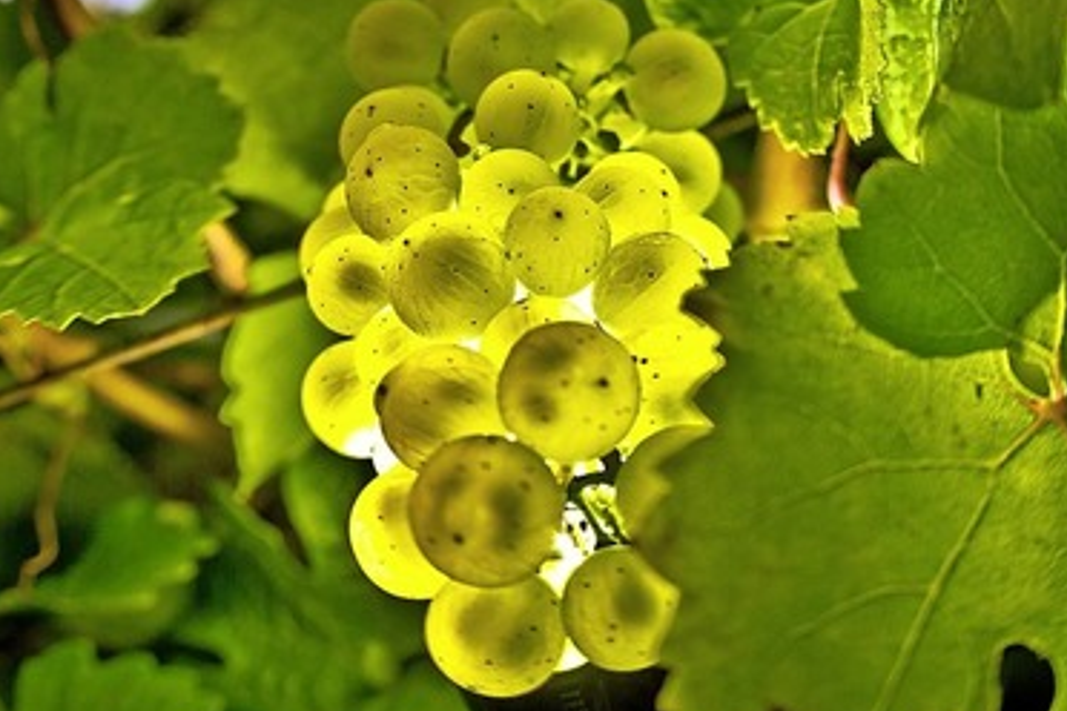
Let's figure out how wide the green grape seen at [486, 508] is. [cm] 1.6cm
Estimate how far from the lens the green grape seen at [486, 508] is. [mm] 213mm
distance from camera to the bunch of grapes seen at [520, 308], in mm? 237mm
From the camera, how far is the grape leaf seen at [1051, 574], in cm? 22.8cm
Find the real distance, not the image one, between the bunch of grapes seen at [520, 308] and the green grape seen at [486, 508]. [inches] 1.2in
